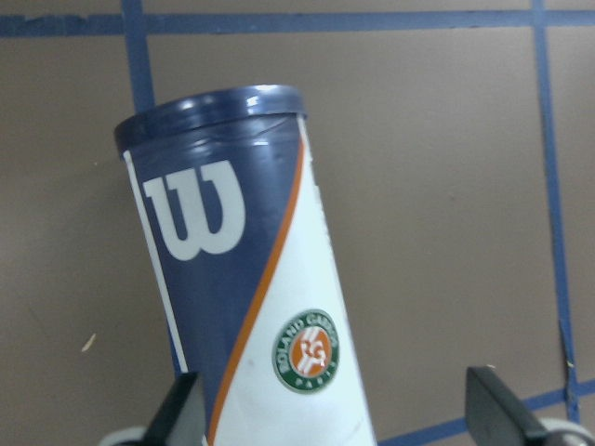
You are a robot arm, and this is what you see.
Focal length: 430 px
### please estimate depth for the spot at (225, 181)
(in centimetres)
roughly 14.8 centimeters

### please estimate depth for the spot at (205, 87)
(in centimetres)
roughly 21.9 centimeters

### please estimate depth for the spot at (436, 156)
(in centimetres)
roughly 25.5 centimeters

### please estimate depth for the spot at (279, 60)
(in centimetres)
roughly 22.8 centimeters

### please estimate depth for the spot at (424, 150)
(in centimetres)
roughly 25.3 centimeters

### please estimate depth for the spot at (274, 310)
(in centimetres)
roughly 15.3 centimeters

